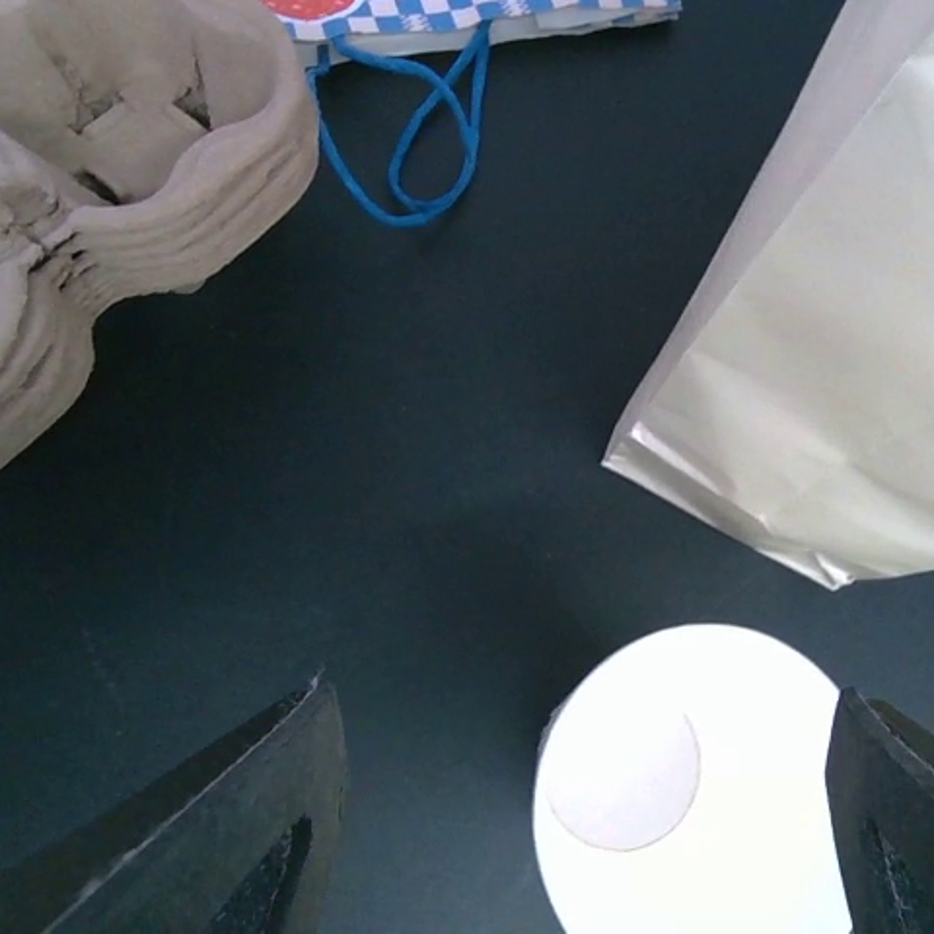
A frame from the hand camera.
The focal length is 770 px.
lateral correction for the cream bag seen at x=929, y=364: Right.
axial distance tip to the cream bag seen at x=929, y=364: 82 mm.
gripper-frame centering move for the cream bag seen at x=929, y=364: Right: 70 mm and up: 23 mm.
